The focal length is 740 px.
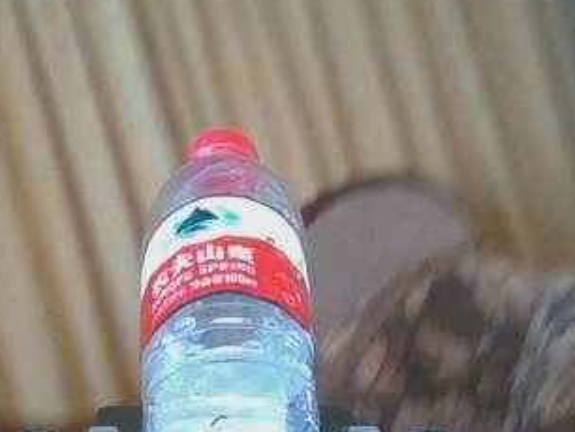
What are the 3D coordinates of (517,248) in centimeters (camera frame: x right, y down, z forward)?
(70.2, 10.5, 240.1)

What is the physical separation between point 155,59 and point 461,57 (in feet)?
2.961

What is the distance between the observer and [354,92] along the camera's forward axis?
88.62 inches

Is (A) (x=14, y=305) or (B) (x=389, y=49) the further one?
(B) (x=389, y=49)

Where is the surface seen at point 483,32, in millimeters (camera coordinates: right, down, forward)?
(556, -525, 2254)

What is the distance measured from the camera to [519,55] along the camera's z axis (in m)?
2.259

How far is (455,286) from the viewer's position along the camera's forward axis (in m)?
1.554

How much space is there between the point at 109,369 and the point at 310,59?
3.483 feet

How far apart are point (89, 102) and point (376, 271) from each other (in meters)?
0.901

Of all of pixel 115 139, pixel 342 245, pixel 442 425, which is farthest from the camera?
pixel 115 139

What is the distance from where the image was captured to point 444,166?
2.412m

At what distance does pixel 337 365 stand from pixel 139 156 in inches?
33.49

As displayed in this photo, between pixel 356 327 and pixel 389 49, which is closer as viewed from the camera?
pixel 356 327

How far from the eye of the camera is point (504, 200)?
2.303 metres

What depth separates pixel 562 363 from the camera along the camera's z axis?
127.3 centimetres

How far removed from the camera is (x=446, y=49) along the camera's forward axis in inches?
90.14

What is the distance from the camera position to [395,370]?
1.480 metres

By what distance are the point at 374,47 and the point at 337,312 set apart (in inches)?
37.67

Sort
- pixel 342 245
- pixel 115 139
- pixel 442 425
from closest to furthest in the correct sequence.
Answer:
1. pixel 442 425
2. pixel 342 245
3. pixel 115 139

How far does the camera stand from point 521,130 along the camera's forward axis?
2.259m

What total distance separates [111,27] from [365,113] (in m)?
0.778

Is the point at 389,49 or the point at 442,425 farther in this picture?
the point at 389,49

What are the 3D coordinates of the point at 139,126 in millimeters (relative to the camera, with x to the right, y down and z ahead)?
(-406, -244, 2008)
